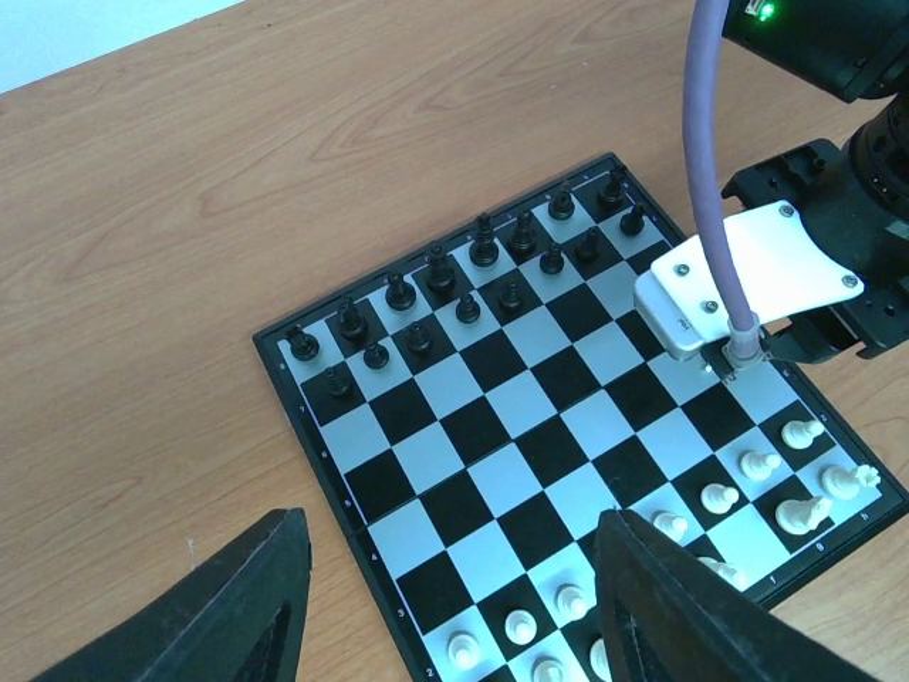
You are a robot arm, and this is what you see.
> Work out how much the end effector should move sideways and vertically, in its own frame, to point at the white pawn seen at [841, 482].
Shift 8.2 inches right and 4.7 inches down.
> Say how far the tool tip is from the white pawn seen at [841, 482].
My estimate: 11.4 inches.
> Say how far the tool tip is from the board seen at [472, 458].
My estimate: 8.9 inches.
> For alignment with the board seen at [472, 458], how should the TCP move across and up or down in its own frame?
Shift 0.4 inches right and 4.8 inches down.
